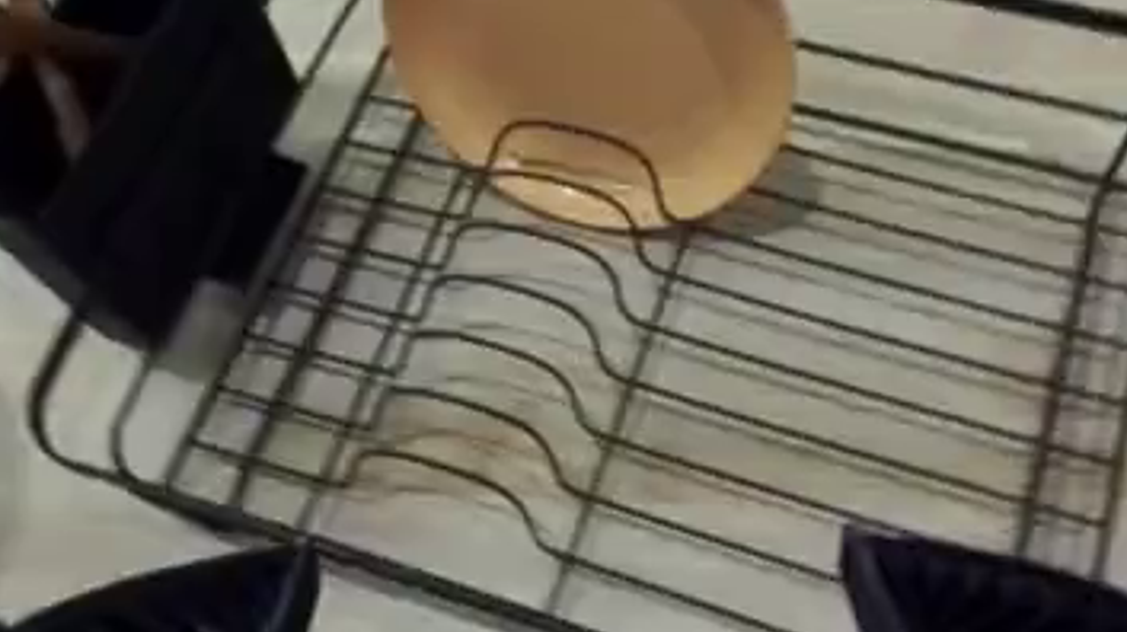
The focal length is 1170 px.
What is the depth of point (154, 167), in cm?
45.0
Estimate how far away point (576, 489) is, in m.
0.48
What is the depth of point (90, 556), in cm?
49.4
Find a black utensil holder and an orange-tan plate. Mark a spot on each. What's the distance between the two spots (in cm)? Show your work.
Black utensil holder: pixel (135, 221), depth ≈ 44.8 cm
Orange-tan plate: pixel (589, 23), depth ≈ 47.5 cm
Gap across the image ≈ 19.5 cm
Depth gap = 47.5 - 44.8 = 2.7 cm
Straight-line distance = sqrt(gap across the image^2 + depth gap^2) = sqrt(19.5^2 + 2.7^2) = 19.7 cm
